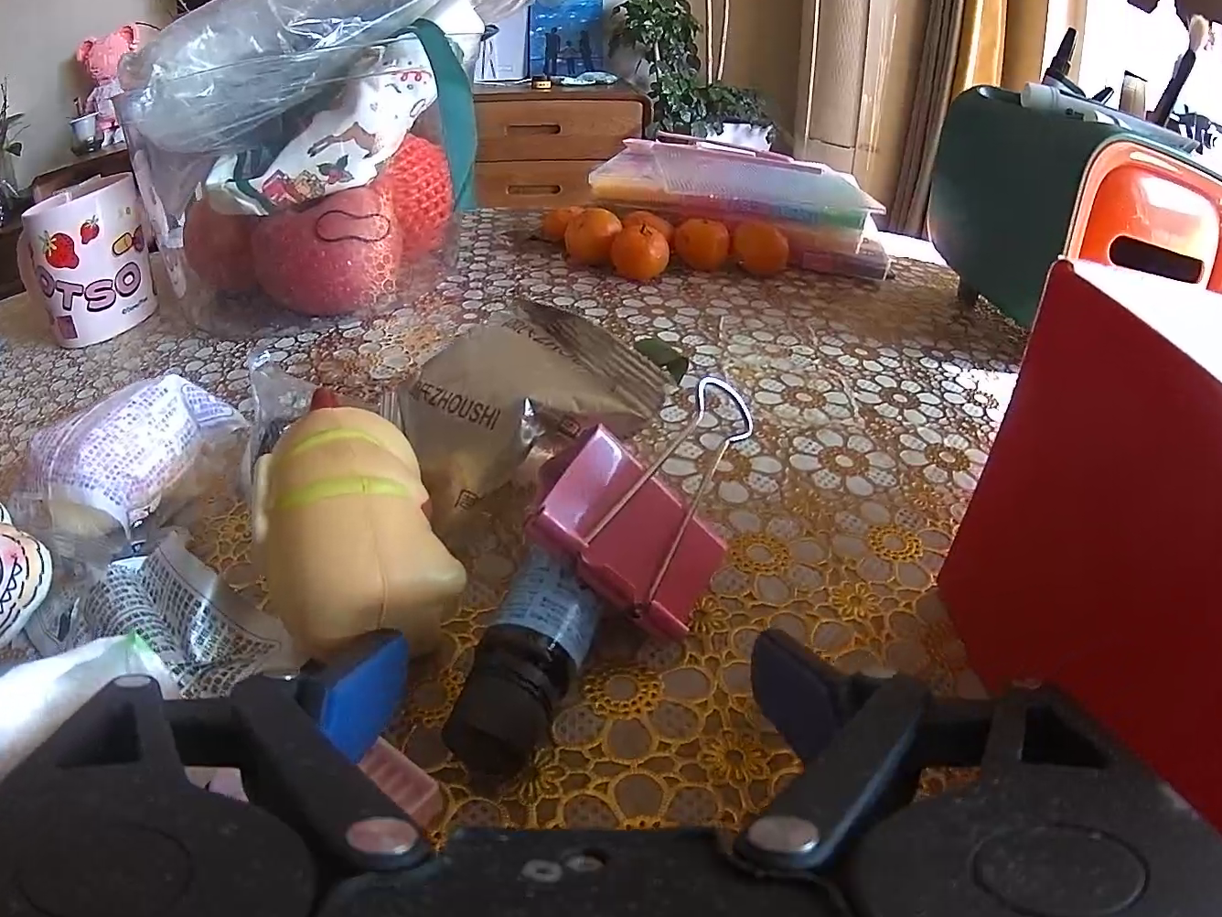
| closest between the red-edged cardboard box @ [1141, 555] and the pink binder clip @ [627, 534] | red-edged cardboard box |
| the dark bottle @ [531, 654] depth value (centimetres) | 15.1 |
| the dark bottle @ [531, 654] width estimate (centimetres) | 2.3 |
